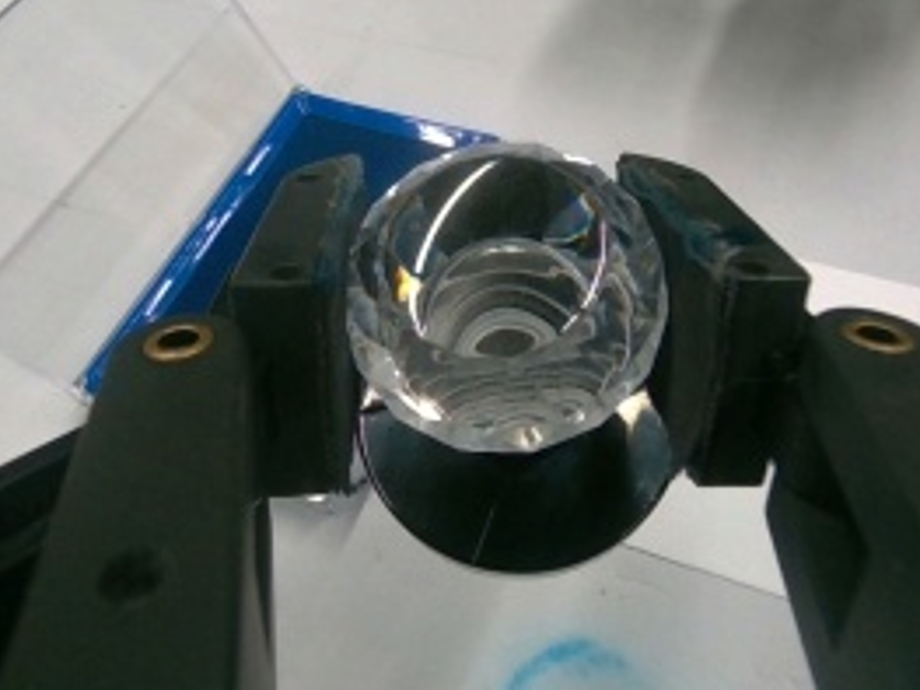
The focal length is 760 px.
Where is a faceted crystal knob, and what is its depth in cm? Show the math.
Location: (505, 264)
Endpoints: (507, 145), (507, 450)
Size in pixels = 450 - 145 = 305 px
Real size: about 3.5 cm
Depth = focal length * real size / size in pixels = 760 * 3.5 / 305 = 8.7 cm
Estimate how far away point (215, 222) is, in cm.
25.5
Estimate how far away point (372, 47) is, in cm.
32.4
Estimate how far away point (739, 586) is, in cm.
19.0
